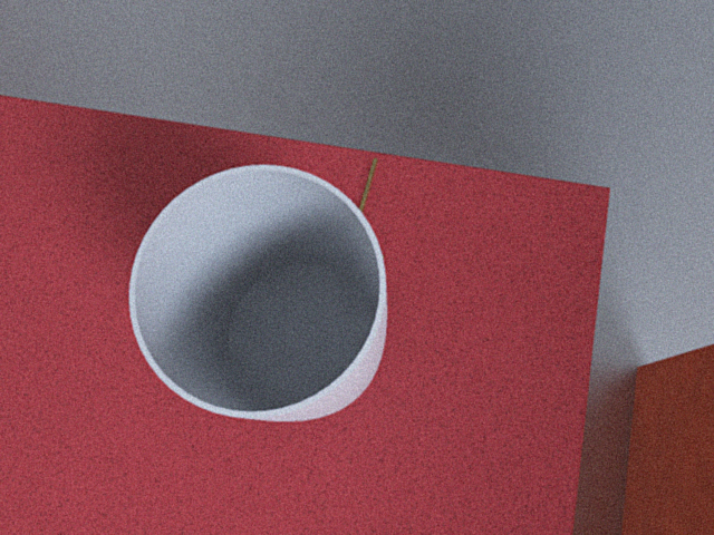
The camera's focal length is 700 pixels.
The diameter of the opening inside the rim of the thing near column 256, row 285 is 11.7 centimetres.
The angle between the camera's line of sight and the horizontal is 76 deg.
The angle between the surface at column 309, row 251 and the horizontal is 87 deg.
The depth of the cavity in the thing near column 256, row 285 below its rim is 17.4 centimetres.
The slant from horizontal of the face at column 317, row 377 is 0 deg.
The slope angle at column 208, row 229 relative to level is 90 deg.
